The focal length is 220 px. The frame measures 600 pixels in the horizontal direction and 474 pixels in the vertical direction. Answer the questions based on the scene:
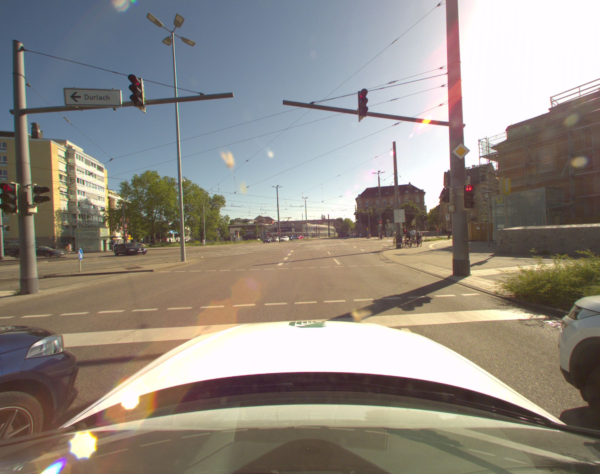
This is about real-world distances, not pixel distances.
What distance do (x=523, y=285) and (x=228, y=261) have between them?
14.0 metres

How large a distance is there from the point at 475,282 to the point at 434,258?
6.41 metres

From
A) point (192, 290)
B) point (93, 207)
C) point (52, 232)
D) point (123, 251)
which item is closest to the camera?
point (192, 290)

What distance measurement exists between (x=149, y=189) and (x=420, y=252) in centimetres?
5967

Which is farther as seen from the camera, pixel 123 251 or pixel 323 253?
pixel 123 251

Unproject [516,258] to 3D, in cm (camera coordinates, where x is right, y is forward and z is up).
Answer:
(976, 1030, -104)

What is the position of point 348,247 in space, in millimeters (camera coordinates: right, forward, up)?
(4769, 24229, -1321)

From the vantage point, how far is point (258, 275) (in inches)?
361

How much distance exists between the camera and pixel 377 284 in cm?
701

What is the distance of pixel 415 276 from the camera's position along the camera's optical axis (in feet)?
27.1

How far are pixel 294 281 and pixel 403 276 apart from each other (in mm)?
3951

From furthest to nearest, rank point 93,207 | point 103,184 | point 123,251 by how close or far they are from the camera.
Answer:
point 103,184, point 93,207, point 123,251

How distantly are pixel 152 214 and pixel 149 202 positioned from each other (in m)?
3.00

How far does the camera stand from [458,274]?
7.94m

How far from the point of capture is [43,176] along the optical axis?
45564 millimetres

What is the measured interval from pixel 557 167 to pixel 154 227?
75038 mm

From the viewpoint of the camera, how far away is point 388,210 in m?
78.6

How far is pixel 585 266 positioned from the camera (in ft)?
15.6

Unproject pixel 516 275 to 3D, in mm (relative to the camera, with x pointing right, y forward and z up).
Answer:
(4606, 4868, -844)

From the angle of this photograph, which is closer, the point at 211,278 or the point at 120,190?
the point at 211,278

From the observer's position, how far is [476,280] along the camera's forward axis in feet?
23.1

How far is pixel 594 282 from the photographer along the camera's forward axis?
4152 millimetres

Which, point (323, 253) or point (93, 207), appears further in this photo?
point (93, 207)
